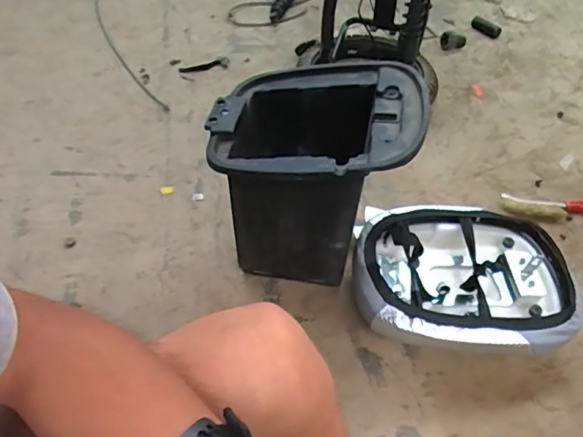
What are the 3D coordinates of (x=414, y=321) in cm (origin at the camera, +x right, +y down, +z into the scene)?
(18.1, 15.2, 71.1)

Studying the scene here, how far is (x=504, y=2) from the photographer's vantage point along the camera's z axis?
1.595 metres

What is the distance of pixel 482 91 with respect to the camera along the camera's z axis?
1.272 metres

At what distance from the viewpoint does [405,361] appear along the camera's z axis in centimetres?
79.5

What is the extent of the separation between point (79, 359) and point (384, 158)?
414 mm

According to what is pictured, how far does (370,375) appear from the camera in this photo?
0.776 meters

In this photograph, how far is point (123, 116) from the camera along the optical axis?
1134 millimetres

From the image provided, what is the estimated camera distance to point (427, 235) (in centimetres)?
86.8

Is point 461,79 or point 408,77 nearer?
point 408,77

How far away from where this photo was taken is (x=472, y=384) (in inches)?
30.21

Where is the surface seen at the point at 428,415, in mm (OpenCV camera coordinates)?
(209, 301, 737)

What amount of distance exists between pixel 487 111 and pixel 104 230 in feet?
3.058

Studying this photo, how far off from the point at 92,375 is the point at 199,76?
104.5cm

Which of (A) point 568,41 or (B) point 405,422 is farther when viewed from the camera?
(A) point 568,41

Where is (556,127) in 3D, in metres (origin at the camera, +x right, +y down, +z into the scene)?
(0.655, -0.224, 1.170)

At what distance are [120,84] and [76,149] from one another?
213mm

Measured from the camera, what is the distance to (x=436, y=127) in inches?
46.53

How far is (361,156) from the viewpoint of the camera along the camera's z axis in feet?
2.055

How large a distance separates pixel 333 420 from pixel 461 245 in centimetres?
52.4

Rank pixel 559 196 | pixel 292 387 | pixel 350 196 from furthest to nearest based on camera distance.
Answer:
pixel 559 196 > pixel 350 196 > pixel 292 387

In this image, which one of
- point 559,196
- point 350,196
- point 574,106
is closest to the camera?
point 350,196

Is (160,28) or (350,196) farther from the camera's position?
(160,28)

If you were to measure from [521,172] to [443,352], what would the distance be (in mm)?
505
